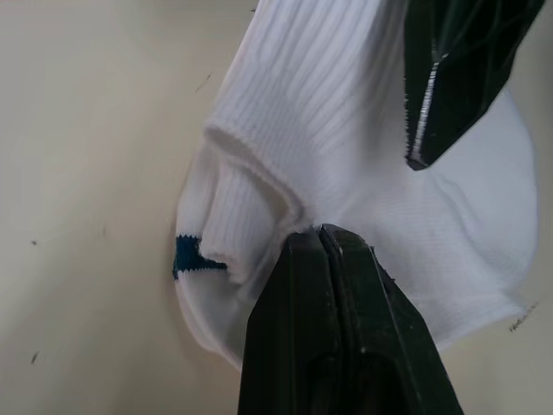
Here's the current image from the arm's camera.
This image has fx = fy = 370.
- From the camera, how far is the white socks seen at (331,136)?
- 0.100 m
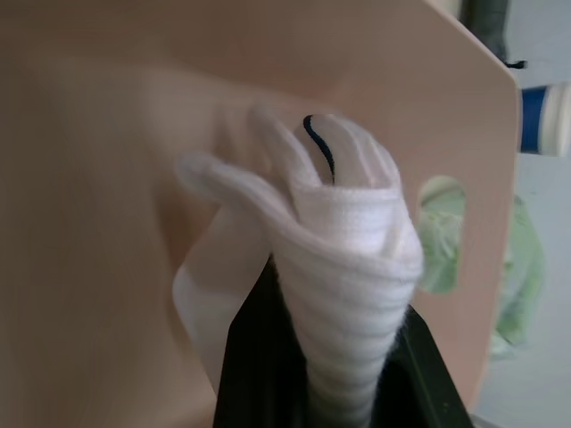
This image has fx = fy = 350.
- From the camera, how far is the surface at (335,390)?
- 0.058 m
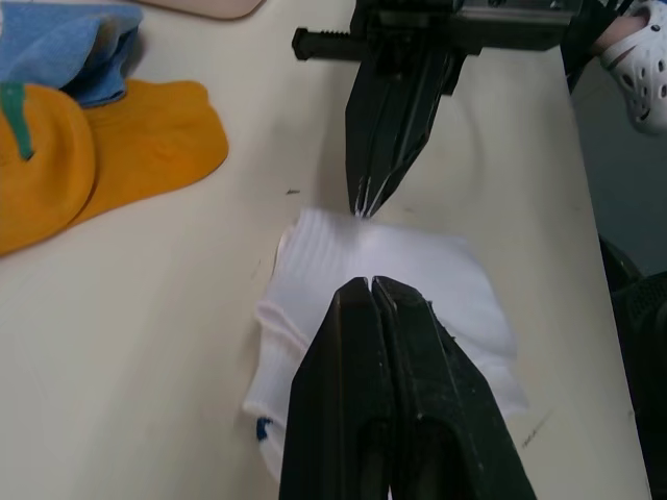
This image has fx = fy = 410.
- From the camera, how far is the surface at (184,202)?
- 0.205 m
